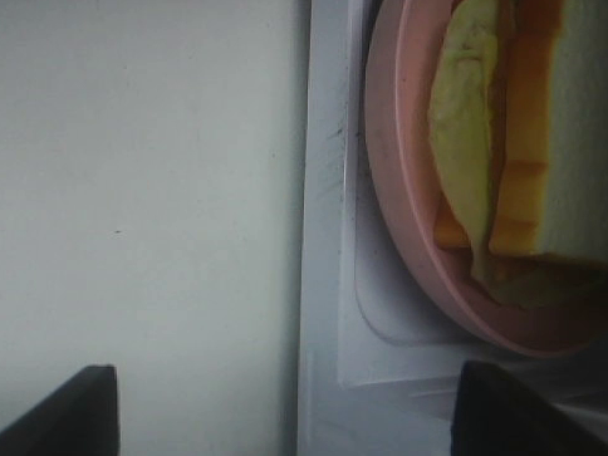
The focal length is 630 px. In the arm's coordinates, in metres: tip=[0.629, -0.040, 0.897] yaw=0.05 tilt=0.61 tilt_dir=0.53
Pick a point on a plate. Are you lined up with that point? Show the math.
Plate: pixel (391, 157)
Where the gripper would land if lowered straight down: (74, 293)
Offset right in the image ≈ 0.094 m
Offset up in the image ≈ 0.053 m
Image right, in the arm's axes = (cos(yaw), sin(yaw)) = (cos(0.05), sin(0.05)) = (0.999, 0.050)
Image up, in the arm's axes = (-sin(yaw), cos(yaw)) = (-0.050, 0.999)
Move = offset right × image right + offset up × image up = 0.094 × (0.999, 0.050) + 0.053 × (-0.050, 0.999) = (0.091, 0.058) m
New position = tip + move = (0.629, -0.040) + (0.091, 0.058) = (0.720, 0.018) m
Length of the move = √(0.091² + 0.058²) = 0.108 m
Lined up (within 0.02 m)? 0.108 ≥ 0.02, so no
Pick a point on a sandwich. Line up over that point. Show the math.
Sandwich: pixel (526, 132)
Where the gripper would land if lowered straight down: (74, 293)
Offset right in the image ≈ 0.163 m
Offset up in the image ≈ 0.066 m
Image right, in the arm's axes = (cos(yaw), sin(yaw)) = (cos(0.05), sin(0.05)) = (0.999, 0.050)
Image up, in the arm's axes = (-sin(yaw), cos(yaw)) = (-0.050, 0.999)
Move = offset right × image right + offset up × image up = 0.163 × (0.999, 0.050) + 0.066 × (-0.050, 0.999) = (0.160, 0.074) m
New position = tip + move = (0.629, -0.040) + (0.160, 0.074) = (0.789, 0.034) m
Length of the move = √(0.160² + 0.074²) = 0.176 m
Already lined up (within 0.02 m)? 0.176 ≥ 0.02, so no
